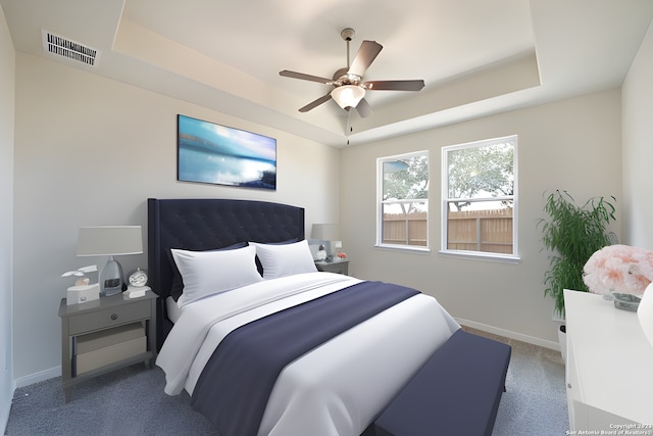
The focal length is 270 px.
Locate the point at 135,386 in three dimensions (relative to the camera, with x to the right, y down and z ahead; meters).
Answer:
(-1.51, 1.33, 2.12)

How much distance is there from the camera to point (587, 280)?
143cm

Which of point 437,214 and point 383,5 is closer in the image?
point 383,5

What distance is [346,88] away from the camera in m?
2.24

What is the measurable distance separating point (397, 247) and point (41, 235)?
389 cm

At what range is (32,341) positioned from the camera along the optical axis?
84.7 inches

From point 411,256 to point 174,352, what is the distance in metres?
3.11

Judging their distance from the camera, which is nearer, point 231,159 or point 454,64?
point 454,64

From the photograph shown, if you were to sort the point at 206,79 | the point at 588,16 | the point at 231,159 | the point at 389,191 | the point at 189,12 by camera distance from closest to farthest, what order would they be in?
the point at 588,16 < the point at 189,12 < the point at 206,79 < the point at 231,159 < the point at 389,191

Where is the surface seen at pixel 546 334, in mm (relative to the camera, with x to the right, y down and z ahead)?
(2345, 1240, 2871)

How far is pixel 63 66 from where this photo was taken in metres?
2.25

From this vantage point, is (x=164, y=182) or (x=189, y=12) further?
(x=164, y=182)

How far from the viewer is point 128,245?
2180mm

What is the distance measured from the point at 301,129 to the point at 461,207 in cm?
243

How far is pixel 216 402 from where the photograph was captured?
147cm

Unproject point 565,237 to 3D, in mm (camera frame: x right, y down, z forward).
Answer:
(2224, 180, 2502)

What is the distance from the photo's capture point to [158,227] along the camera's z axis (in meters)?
2.58

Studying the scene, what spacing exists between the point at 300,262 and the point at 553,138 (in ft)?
10.0

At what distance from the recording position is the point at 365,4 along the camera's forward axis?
6.53 feet

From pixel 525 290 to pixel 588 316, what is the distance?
198 centimetres

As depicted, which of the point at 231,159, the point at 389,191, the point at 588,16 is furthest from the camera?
the point at 389,191

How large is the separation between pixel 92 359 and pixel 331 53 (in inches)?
128

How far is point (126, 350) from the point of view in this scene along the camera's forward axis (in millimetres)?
2189
